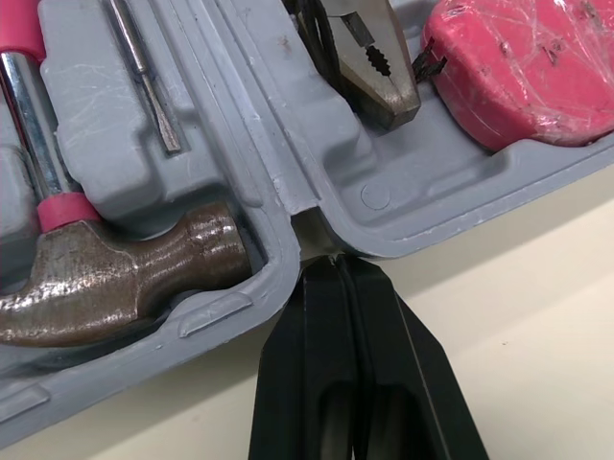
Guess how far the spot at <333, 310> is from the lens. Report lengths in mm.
The spot at <333, 310> sits about 74 mm away.
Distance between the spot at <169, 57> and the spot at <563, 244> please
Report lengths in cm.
The distance is about 12.3 cm.
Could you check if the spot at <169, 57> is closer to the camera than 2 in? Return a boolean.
false
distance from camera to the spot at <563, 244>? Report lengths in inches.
Roughly 4.3 in.
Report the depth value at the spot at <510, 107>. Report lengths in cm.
I'd say 9.8 cm.
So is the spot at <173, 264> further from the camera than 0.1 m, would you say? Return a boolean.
false
